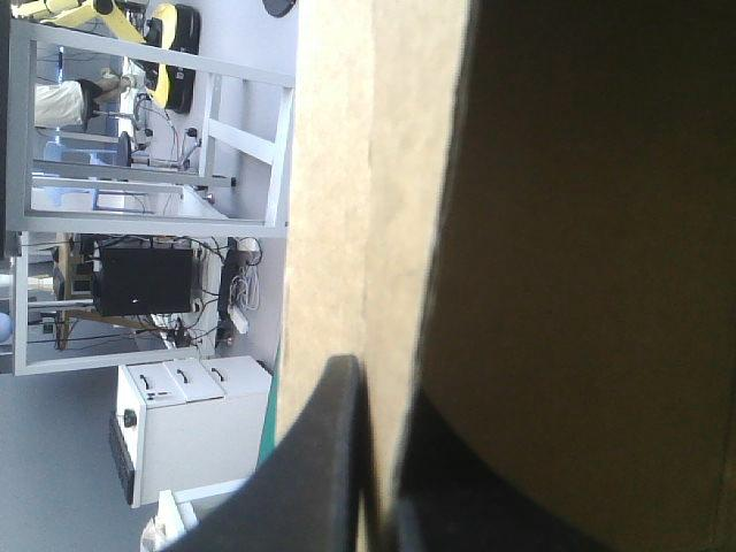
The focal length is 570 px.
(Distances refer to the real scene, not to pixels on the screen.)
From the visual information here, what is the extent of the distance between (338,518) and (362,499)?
0.085 feet

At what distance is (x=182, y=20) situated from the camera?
2.97m

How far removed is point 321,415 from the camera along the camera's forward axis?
9.1 cm

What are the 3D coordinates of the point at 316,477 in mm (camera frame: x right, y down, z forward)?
(-6, 30, 74)

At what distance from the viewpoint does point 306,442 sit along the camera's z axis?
8.4 centimetres

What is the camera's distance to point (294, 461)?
0.08 metres

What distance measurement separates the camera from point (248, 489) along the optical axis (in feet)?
0.24

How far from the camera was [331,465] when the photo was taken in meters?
0.08

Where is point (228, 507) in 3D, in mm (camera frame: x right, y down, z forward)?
(-16, 31, 68)

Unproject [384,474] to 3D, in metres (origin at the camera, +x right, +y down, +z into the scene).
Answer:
(0.003, 0.032, 0.081)

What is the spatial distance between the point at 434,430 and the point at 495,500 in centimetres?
1.9

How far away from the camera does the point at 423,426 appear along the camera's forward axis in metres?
0.09

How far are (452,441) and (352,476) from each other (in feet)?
0.05

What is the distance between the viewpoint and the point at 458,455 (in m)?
0.08

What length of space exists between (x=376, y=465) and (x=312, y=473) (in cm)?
1.4

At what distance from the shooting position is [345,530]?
63 millimetres
